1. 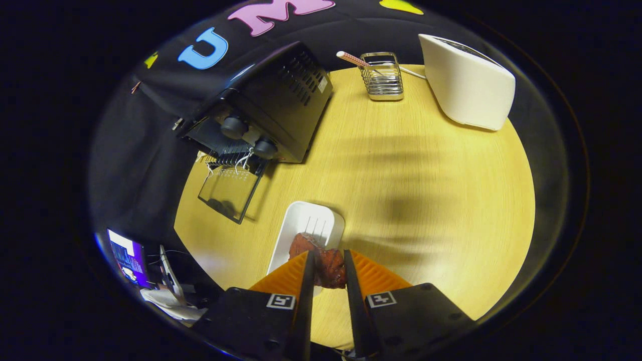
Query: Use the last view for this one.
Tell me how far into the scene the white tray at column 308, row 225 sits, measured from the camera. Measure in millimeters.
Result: Approx. 238 mm
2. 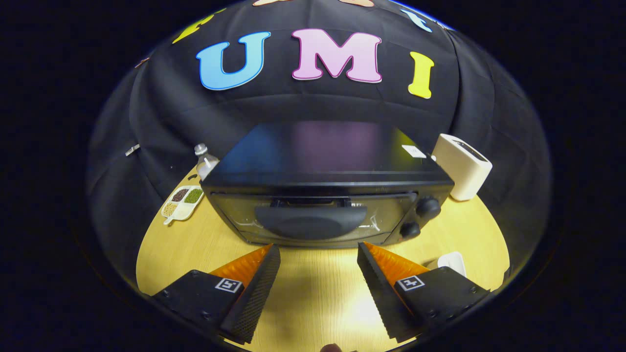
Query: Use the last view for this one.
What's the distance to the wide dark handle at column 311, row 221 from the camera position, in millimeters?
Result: Approx. 163 mm
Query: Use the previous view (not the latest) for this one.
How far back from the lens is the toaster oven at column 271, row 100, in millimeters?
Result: Approx. 192 mm
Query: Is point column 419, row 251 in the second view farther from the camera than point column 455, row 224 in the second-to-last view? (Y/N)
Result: Y
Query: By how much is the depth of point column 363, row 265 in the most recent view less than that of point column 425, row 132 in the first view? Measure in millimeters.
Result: 103 mm
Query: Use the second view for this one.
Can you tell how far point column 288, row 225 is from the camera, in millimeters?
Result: Approx. 167 mm
